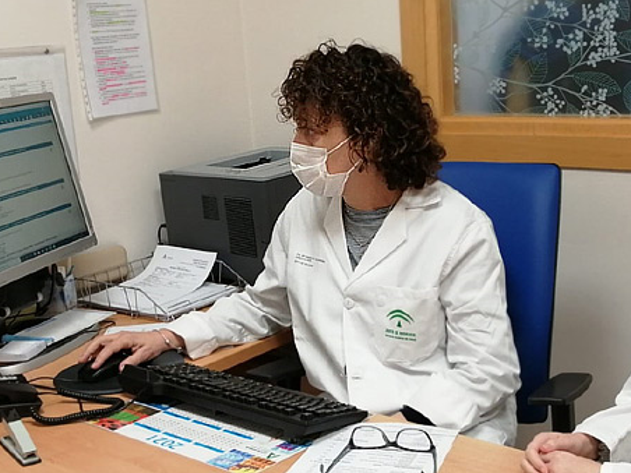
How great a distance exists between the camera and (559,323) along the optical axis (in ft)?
8.13

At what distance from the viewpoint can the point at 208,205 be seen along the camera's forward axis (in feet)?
8.38

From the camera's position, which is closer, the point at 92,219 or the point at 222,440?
the point at 222,440

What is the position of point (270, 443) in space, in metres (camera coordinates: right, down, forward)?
(-0.07, 0.33, 1.57)

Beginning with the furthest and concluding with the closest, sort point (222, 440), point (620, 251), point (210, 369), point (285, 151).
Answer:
point (285, 151)
point (620, 251)
point (210, 369)
point (222, 440)

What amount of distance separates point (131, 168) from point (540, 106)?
3.58 ft

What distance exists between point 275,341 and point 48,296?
0.53m

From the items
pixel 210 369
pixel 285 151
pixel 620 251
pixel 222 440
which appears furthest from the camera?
pixel 285 151

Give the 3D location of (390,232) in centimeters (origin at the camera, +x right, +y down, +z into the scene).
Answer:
(15, -1, 199)

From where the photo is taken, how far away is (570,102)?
239 cm

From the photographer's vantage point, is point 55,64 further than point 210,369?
Yes

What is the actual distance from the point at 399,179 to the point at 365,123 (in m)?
0.14

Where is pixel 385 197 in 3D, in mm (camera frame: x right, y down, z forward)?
(146, -80, 2038)

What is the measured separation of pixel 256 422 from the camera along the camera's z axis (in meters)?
1.62

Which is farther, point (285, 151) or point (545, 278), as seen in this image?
point (285, 151)

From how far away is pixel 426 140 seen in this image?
200 cm

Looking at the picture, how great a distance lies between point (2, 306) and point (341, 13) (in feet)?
4.05

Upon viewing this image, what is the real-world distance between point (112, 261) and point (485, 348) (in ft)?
3.71

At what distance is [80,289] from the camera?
8.23 ft

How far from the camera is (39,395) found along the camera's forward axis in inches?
72.5

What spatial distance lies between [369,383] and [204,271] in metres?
0.69

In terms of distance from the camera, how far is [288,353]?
2.27 m

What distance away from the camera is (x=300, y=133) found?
2029 millimetres
